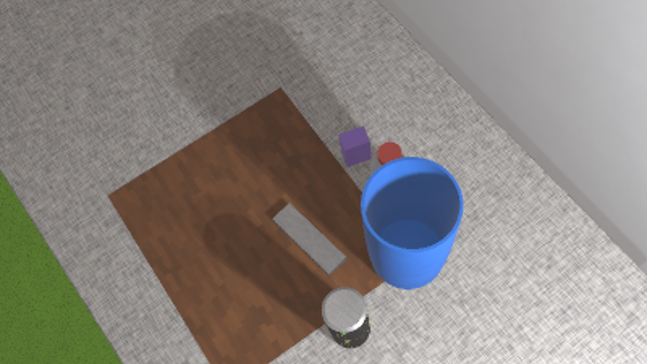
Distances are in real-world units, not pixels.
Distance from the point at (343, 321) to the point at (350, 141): 275 mm
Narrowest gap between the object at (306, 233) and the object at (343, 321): 53 mm
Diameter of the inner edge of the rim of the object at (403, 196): 106 mm
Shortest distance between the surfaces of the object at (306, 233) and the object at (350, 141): 99 mm
